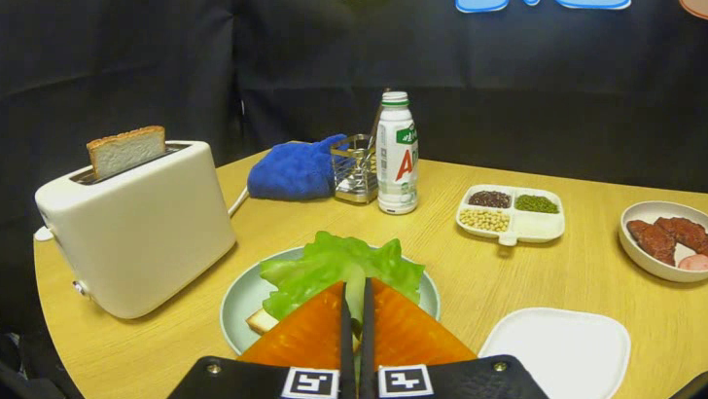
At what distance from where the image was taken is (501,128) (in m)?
0.56

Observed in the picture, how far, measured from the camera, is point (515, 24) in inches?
17.45

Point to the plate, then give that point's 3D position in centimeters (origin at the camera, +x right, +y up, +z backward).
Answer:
(239, 300), at (-11.2, -11.7, -28.9)

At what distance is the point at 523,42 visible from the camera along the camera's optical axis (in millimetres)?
452

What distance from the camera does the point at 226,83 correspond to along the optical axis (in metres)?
1.03

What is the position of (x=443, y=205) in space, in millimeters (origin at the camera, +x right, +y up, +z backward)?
(145, -14, -501)

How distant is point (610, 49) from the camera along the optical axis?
13.87 inches

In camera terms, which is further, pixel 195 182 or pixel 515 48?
pixel 515 48

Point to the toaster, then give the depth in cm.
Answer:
(137,229), 26.0 cm

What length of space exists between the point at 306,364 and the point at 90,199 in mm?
255

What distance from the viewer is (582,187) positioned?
1.565 ft

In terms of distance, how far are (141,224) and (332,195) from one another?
1.171ft

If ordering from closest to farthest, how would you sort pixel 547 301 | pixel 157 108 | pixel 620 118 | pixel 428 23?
pixel 547 301 → pixel 620 118 → pixel 428 23 → pixel 157 108

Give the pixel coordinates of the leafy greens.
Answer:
[341,268]

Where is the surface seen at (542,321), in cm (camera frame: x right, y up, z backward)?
(17.1, -13.8, -23.9)

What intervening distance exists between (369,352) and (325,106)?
826 mm

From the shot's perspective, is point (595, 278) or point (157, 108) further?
point (157, 108)

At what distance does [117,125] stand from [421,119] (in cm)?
89.8

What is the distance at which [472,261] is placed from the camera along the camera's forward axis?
0.36 m

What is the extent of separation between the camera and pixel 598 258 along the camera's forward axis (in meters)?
0.30
